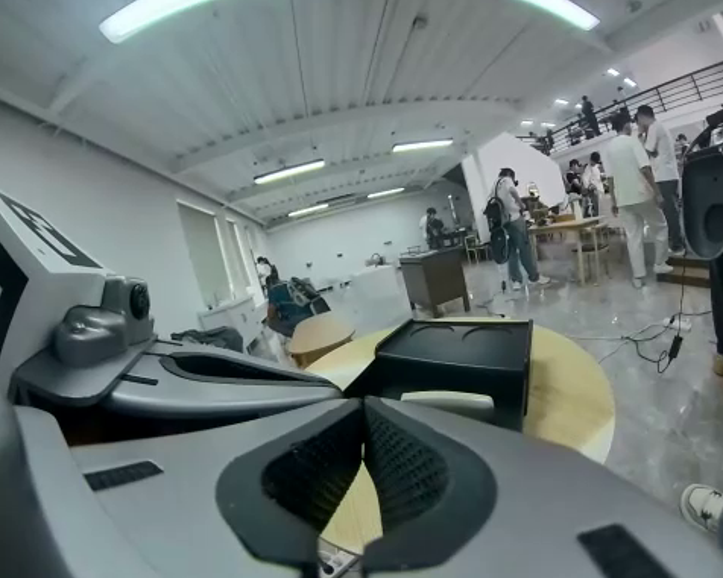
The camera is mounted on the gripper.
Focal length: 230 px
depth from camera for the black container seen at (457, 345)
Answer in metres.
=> 0.38 m.
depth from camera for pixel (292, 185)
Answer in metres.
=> 4.58 m.
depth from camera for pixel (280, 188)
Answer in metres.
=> 4.42 m.
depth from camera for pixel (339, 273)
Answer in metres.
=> 5.34 m.
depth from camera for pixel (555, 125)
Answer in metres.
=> 3.67 m.
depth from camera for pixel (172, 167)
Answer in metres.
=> 2.47 m.
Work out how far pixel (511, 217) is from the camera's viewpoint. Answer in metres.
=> 2.58 m.
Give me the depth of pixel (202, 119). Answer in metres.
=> 2.01 m.
